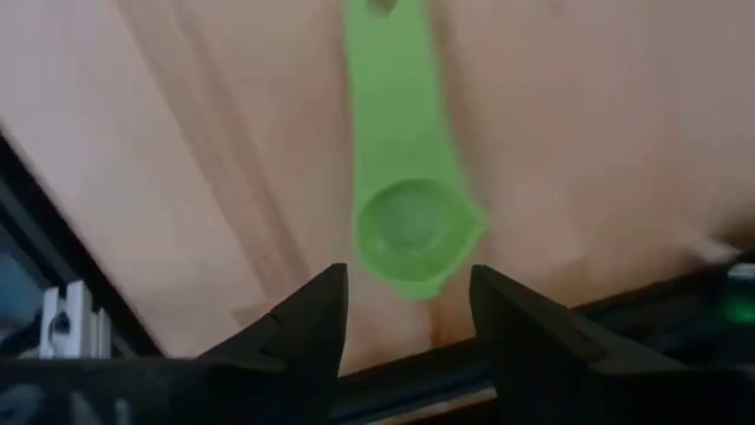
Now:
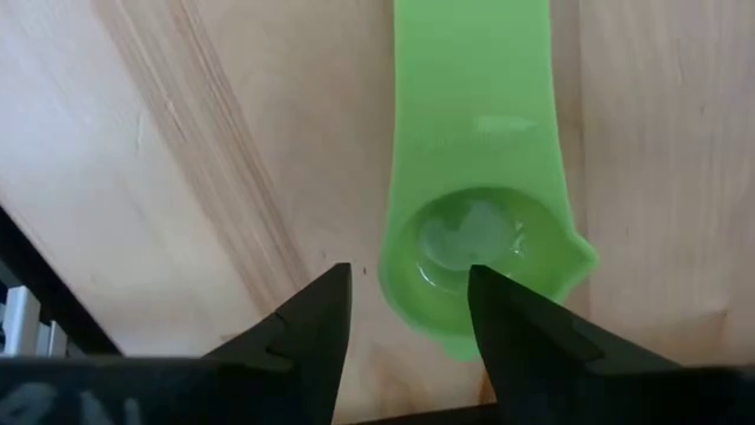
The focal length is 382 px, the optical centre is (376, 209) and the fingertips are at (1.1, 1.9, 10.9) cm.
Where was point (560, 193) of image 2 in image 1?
[456, 176]
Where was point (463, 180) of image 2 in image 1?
[397, 179]
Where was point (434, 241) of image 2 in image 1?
[384, 222]
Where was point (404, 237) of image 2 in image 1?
[363, 220]
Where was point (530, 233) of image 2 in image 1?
[443, 209]
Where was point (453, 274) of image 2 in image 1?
[400, 244]
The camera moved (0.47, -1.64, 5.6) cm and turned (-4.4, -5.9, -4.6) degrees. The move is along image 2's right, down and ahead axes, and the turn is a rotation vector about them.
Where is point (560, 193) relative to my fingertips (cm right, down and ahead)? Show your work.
Match in image 1: (456, 176)
Lens distortion: small
With the camera's turn undone = (456, 176) rotated by (4.4, 5.9, 4.6) degrees = (503, 153)
Parallax in x = 503 − 560 = -57 px
Pixels from centre = 503 − 376 = 127 px
Depth = (focal length × move right − pixels from centre × move ahead) / parallax = (382 × 0.47 − 127 × 5.6) / (-57) = (179.54 − 711.2) / (-57) = -531.66 / (-57) = 9.3 cm
Right of the camera = (x − centre x) × depth / focal length = (560 − 376) × 9.3 / 382 = 4.5 cm
Down from the camera = (y − centre y) × depth / focal length = (193 − 209) × 9.3 / 382 = -0.4 cm
Offset = (right, down, depth) − fingertips = (4.5, -0.4, 9.3) − (1.1, 1.9, 10.9) = (3.4, -2.3, -1.6) cm
Between the fingers? no
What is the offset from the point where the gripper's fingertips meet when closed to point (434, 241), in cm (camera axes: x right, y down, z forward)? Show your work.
Match in image 1: (384, 222)
Lens distortion: small
With the camera's turn undone = (384, 222) rotated by (4.4, 5.9, 4.6) degrees = (424, 195)
Parallax in y = 195 − 241 = -46 px
Pixels from centre = 195 − 209 = -14 px
Depth = (focal length × move down − pixels from centre × move ahead) / parallax = (382 × (-1.64) − (-14) × 5.6) / (-46) = (-626.48 − (-78.4)) / (-46) = -548.08 / (-46) = 11.9 cm
Right of the camera = (x − centre x) × depth / focal length = (434 − 376) × 11.9 / 382 = 1.8 cm
Down from the camera = (y − centre y) × depth / focal length = (241 − 209) × 11.9 / 382 = 1.0 cm
Offset = (right, down, depth) − fingertips = (1.8, 1.0, 11.9) − (1.1, 1.9, 10.9) = (0.7, -0.9, 1.0) cm
Between the fingers? maybe
